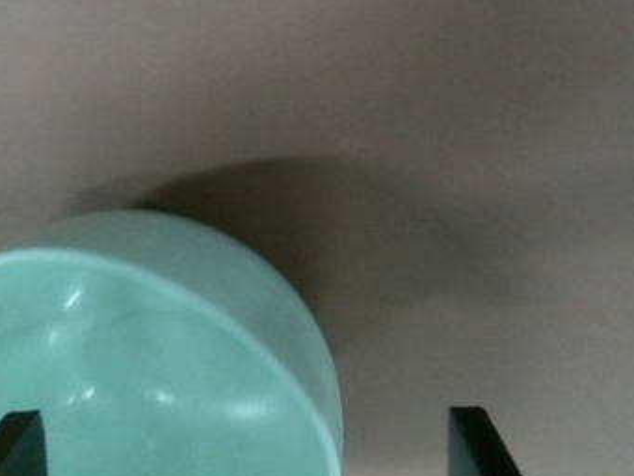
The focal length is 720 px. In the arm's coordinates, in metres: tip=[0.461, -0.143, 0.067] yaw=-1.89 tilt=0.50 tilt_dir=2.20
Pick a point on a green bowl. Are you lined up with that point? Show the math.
Green bowl: pixel (175, 369)
Going straight down, the gripper lands at: (286, 338)
Offset right in the picture ~ -0.056 m
Offset up in the picture ~ -0.066 m
Picture right, in the arm's axes = (cos(yaw), sin(yaw)) = (cos(-1.89), sin(-1.89)) = (-0.314, -0.949)
Picture up, in the arm's axes = (-sin(yaw), cos(yaw)) = (0.949, -0.314)
Move = offset right * picture right + offset up * picture up = -0.056 * (-0.314, -0.949) + (-0.066) * (0.949, -0.314) = (-0.045, 0.074) m
New position = tip + move = (0.461, -0.143) + (-0.045, 0.074) = (0.416, -0.069) m
Distance to move = sqrt((-0.045)**2 + 0.074**2) = 0.087 m
Lined up (within 0.02 m)? 0.087 >= 0.02, so no
